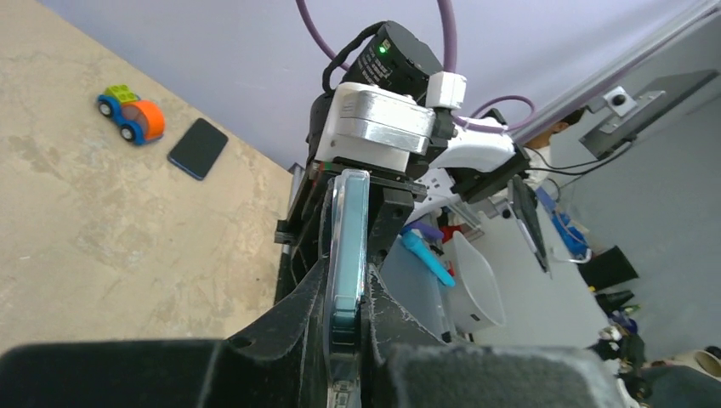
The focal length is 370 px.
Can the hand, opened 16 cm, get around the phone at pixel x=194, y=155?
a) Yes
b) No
a

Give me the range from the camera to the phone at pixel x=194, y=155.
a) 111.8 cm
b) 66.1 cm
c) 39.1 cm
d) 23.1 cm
b

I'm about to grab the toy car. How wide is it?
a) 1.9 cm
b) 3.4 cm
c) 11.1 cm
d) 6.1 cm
d

